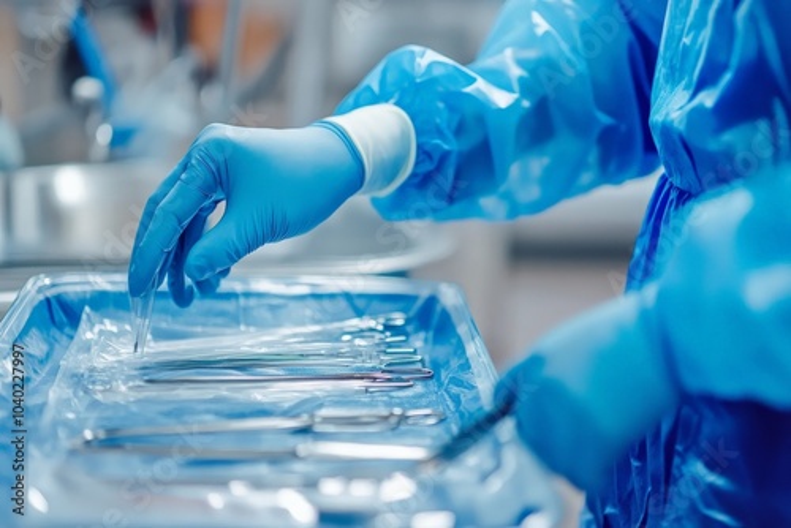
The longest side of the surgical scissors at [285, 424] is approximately 0.180 m.
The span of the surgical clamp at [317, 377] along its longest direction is 0.159 m.
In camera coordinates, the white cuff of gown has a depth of 0.957 m.
